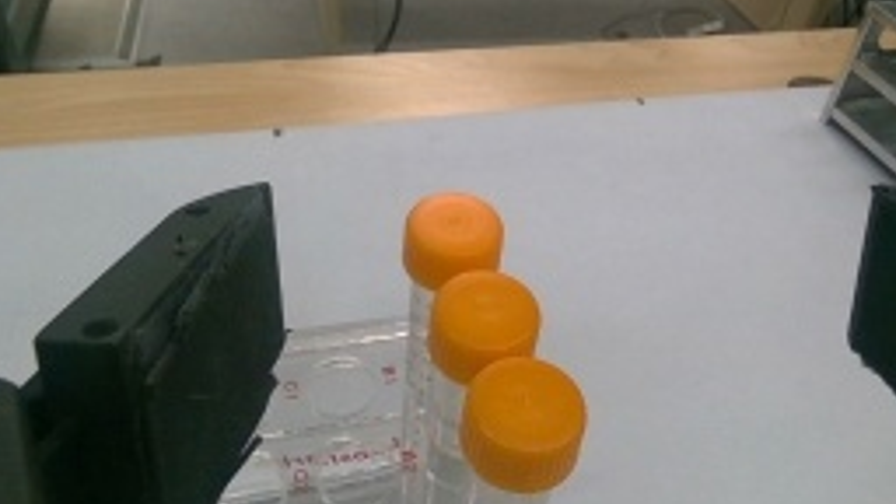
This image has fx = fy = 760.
**Looking at the picture, what's the actual width of the orange cap at (523,421)? Don't use digits.**
Nineteen millimetres

**Give the depth of the orange cap at (523,421) relative to the camera. Don't use digits.**
One hundred twenty-four millimetres

